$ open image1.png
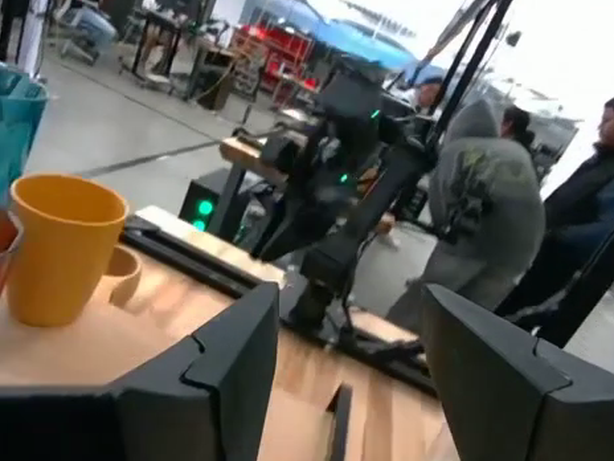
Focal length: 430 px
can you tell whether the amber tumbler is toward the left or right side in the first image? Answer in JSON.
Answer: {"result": "left"}
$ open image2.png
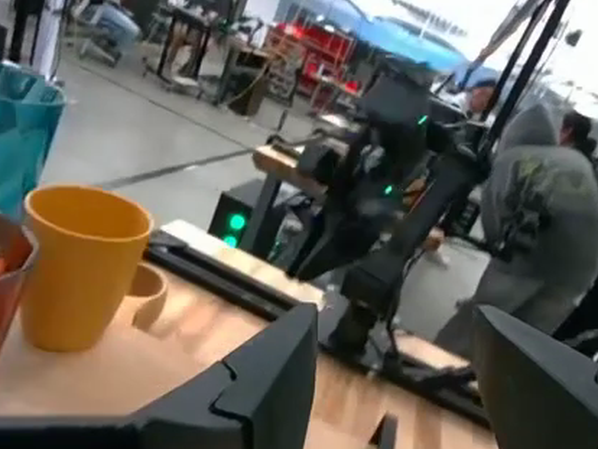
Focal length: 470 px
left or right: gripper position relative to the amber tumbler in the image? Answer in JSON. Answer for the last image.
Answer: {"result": "right"}
